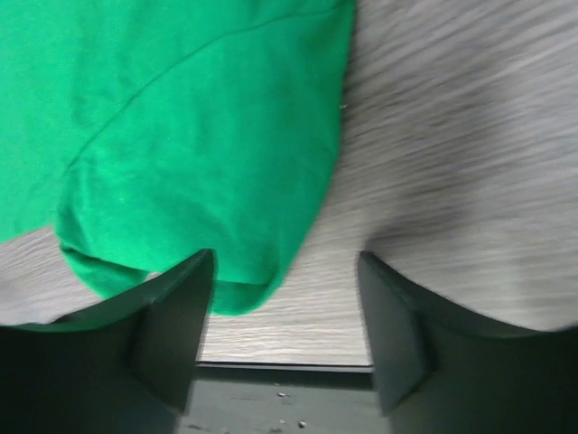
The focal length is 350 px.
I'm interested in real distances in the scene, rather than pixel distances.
What's the straight distance from the spot at (x=540, y=202) over to the spot at (x=345, y=171)?

6.5 centimeters

Range to the spot at (x=360, y=207)?

14.1 centimeters

Which is nearest the camera out of the spot at (x=487, y=303) and the spot at (x=147, y=189)?

the spot at (x=487, y=303)

How far off is the spot at (x=366, y=85) from whoever took this picture?

11.8 centimeters

Judging by depth only, is the spot at (x=540, y=202) nearer to the viewer than the spot at (x=345, y=171)? (yes/no)

yes

